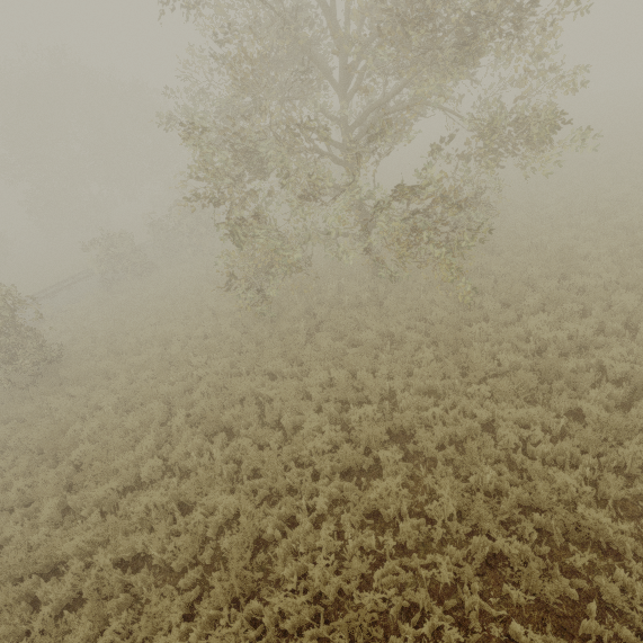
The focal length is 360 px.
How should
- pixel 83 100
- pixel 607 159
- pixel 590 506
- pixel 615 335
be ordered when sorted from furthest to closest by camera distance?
pixel 83 100 > pixel 607 159 > pixel 615 335 > pixel 590 506

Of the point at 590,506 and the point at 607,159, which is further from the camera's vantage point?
the point at 607,159

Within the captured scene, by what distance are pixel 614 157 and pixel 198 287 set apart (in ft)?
73.6

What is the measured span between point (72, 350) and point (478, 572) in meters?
15.3

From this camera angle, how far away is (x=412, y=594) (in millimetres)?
5310

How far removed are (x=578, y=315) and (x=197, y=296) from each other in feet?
48.7

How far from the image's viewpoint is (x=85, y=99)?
33.7 m

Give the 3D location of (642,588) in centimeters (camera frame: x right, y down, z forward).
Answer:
(416, 345, 447)

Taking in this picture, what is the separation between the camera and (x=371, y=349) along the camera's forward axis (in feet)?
33.0

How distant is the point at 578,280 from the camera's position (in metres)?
10.1

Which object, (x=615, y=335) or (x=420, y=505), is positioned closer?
(x=420, y=505)

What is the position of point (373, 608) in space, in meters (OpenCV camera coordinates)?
(0.76, 4.18, 5.20)

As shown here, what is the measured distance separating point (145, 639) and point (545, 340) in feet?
33.1

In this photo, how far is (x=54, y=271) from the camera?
27.4 meters

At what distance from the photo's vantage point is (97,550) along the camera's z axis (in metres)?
7.23

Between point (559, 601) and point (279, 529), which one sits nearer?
point (559, 601)

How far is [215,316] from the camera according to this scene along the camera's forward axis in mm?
15319

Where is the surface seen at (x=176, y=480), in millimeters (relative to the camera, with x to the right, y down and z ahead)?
(-3161, 3481, 8026)

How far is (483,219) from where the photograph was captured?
440 inches

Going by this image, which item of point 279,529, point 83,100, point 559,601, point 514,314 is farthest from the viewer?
point 83,100

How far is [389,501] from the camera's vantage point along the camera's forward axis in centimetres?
640
